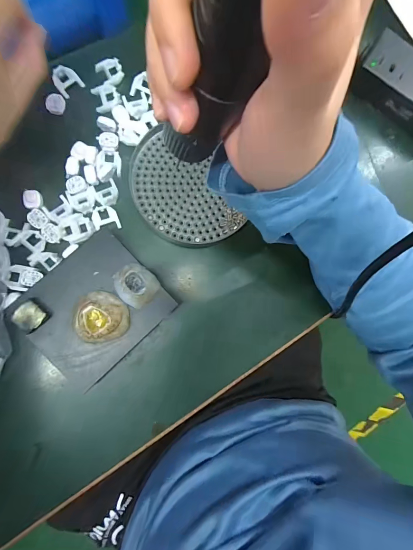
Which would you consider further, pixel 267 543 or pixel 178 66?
pixel 267 543

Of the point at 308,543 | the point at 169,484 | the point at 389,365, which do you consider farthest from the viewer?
the point at 169,484

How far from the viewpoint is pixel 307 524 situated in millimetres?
240

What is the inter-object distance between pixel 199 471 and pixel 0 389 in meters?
0.222

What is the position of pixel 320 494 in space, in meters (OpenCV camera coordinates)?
(0.102, 0.197, 0.261)

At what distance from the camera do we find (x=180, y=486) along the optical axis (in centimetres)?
32.5

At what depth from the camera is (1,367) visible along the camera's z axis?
0.800 feet

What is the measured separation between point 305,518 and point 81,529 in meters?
0.300

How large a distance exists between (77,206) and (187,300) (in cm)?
13.0

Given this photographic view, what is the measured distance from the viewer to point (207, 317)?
0.967ft

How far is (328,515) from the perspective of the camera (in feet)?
0.780

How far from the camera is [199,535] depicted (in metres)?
0.276

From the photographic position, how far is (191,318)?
0.286m

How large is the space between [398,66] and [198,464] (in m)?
0.464

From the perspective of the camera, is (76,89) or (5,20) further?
(76,89)

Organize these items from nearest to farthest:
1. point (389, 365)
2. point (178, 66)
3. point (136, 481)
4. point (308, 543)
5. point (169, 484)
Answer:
point (178, 66) < point (308, 543) < point (389, 365) < point (169, 484) < point (136, 481)

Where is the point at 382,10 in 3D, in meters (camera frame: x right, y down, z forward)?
(0.181, -0.272, 0.299)

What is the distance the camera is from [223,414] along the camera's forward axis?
39.0 cm

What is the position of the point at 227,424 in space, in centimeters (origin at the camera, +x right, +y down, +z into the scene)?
(2.6, 19.0, 37.1)

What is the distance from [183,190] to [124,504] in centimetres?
41.3

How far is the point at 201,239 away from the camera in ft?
0.872

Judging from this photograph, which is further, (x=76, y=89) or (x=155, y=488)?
(x=155, y=488)

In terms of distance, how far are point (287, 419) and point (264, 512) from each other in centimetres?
11.3
